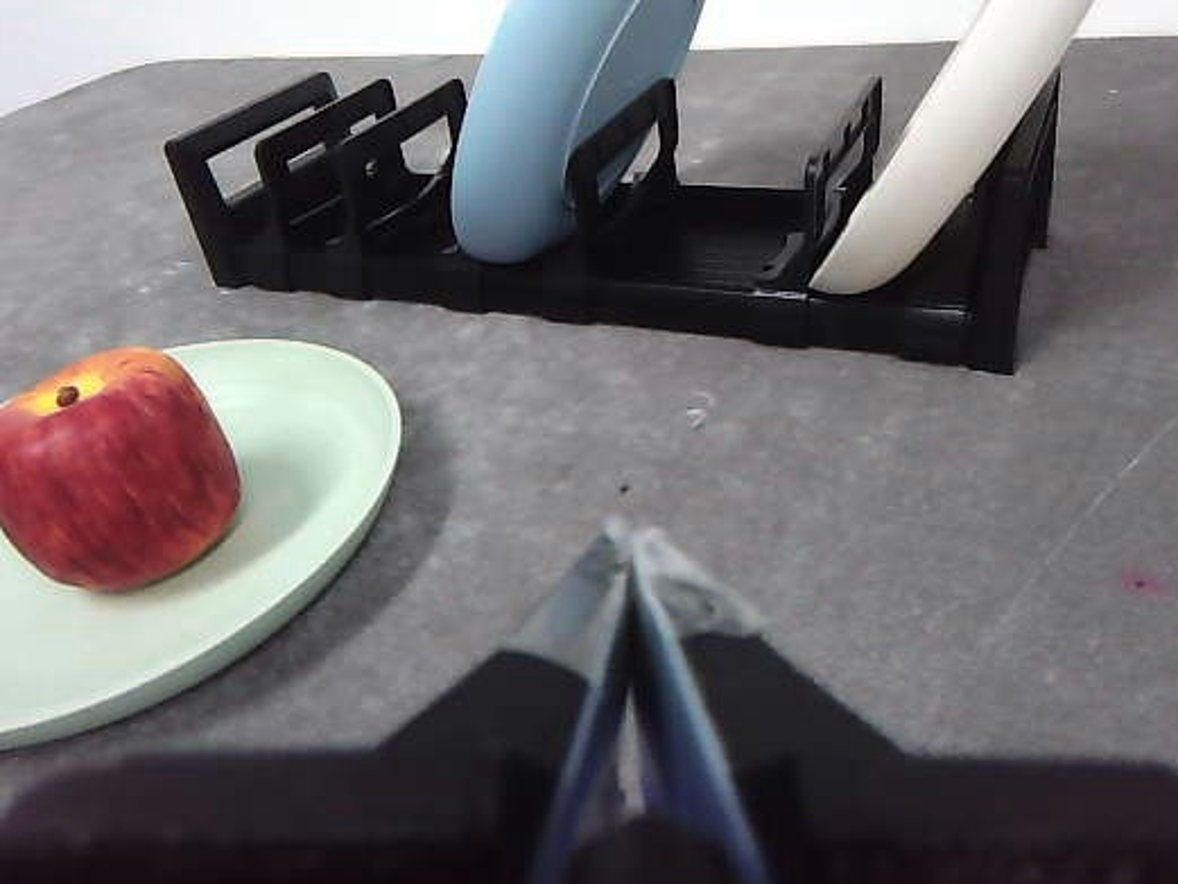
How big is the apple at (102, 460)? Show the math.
Real size ≈ 7.6 cm
Edge pixels: (55, 373), (166, 577)
Size in the image = √((166 − 55)² + (577 − 373)²) = 232 px
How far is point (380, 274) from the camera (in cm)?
49.0
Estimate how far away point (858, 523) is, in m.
0.32
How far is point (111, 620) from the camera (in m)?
0.33
